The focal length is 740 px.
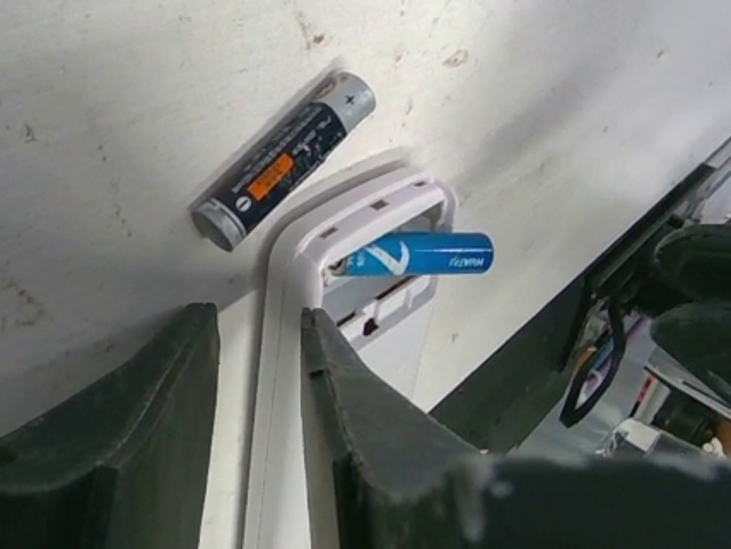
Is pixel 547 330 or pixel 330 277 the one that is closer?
pixel 330 277

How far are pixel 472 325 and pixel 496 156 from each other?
0.083m

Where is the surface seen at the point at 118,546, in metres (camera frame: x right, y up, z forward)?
(-0.021, -0.023, 0.061)

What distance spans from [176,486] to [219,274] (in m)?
0.060

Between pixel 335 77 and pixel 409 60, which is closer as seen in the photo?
pixel 335 77

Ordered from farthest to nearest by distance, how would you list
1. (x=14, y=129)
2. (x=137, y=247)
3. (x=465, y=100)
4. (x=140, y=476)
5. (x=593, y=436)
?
(x=593, y=436), (x=465, y=100), (x=137, y=247), (x=14, y=129), (x=140, y=476)

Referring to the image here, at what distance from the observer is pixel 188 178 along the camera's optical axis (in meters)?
0.127

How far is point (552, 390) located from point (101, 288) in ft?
1.269

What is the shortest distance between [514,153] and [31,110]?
0.174 metres

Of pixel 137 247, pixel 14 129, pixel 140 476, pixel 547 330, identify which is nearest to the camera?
pixel 140 476

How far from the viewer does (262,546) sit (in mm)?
205

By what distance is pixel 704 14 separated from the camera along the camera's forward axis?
0.342 metres

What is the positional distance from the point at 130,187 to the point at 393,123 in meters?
0.075

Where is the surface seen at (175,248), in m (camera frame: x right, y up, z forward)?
(-0.035, 0.005, 0.133)

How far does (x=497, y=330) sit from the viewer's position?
32.3 cm

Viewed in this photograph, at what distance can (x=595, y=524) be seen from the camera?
1.30 inches

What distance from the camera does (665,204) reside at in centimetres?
47.5

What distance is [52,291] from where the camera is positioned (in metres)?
0.114

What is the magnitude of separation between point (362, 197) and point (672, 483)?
0.434 feet

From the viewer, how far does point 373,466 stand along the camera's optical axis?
2.82 inches

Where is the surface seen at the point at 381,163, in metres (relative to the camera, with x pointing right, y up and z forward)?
(0.003, 0.027, 0.178)

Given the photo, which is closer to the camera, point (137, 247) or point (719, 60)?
point (137, 247)

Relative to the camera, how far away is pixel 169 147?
120mm
